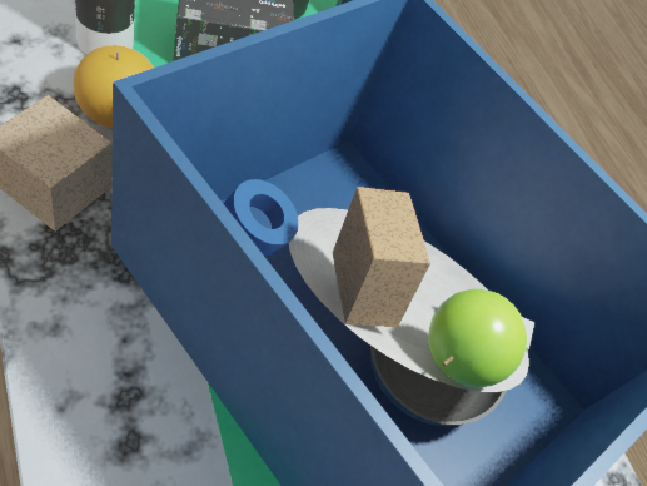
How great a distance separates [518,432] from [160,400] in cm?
33.2

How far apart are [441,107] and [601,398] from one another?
32.0 cm

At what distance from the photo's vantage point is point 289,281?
710 mm

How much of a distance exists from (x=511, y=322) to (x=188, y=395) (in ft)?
0.950

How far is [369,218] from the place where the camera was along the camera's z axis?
0.502 meters

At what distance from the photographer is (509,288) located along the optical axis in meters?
0.722

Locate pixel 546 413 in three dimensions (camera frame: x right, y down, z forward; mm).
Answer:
(217, 167, 701)

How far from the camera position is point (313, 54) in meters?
0.628

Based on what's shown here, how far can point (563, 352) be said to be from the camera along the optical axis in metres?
0.701

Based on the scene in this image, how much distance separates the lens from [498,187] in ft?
2.205

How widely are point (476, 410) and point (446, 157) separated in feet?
0.799

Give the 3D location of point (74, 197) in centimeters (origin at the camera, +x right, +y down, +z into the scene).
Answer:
(-22.7, -4.2, 67.1)

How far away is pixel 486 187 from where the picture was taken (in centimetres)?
68.5

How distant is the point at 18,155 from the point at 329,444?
36.9 centimetres

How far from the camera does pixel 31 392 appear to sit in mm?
603

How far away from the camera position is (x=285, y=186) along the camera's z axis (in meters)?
0.770

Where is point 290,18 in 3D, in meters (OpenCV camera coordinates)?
(-0.036, -0.251, 0.806)

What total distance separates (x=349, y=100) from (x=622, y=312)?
33.6 centimetres
